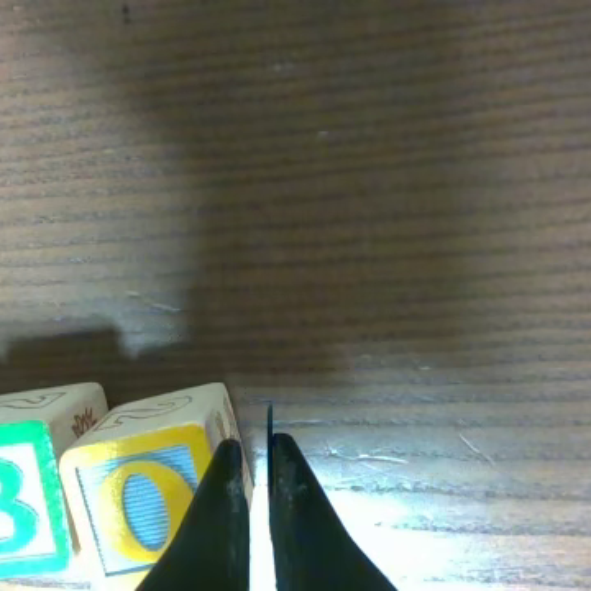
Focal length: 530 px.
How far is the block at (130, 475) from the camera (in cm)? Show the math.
True span ~ 3.9 cm
Endpoints: (82, 548), (189, 389)
Span in pixels = sqrt((189 - 82)**2 + (548 - 389)**2) = 192 px
Distance from the camera = focal length * true span / span in pixels = 530 * 3.9 / 192 = 10.8 cm
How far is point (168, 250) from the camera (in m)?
0.126
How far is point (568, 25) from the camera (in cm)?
11.4
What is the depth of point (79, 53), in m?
0.124
